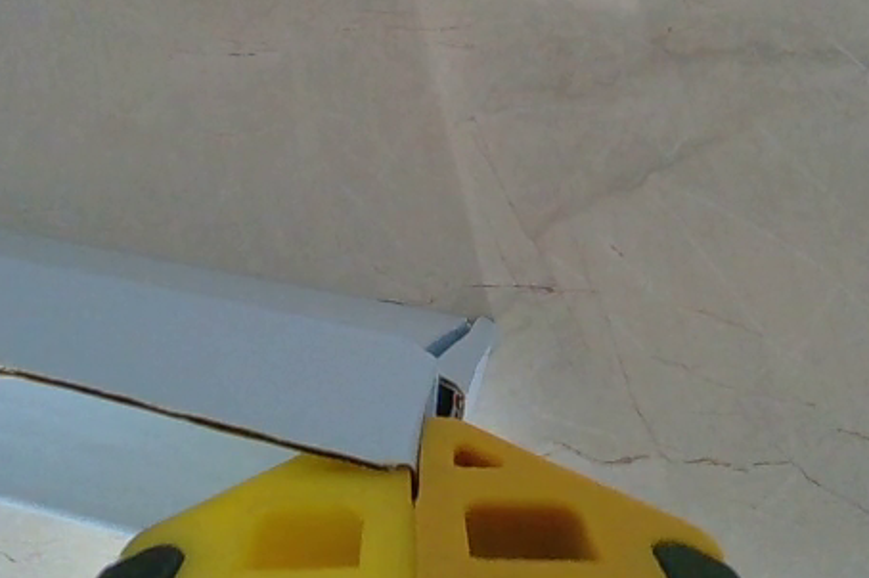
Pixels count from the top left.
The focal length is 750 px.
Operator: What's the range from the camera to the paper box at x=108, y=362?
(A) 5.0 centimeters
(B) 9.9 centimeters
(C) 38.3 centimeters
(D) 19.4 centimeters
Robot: (B)
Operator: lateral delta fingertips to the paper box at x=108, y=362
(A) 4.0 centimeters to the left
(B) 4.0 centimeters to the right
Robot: (A)
